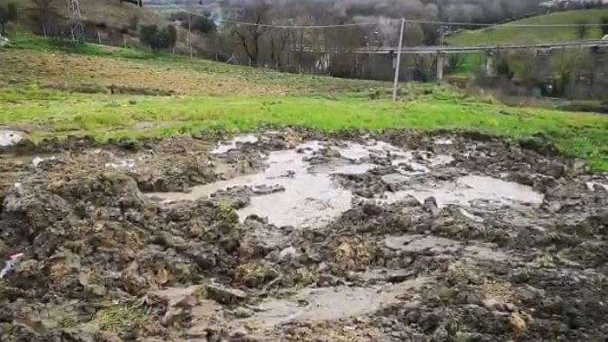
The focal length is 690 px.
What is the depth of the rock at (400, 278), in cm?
843.4
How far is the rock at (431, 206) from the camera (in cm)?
1154.7
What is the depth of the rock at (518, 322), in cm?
685.9
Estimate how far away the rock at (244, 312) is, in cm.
725.4
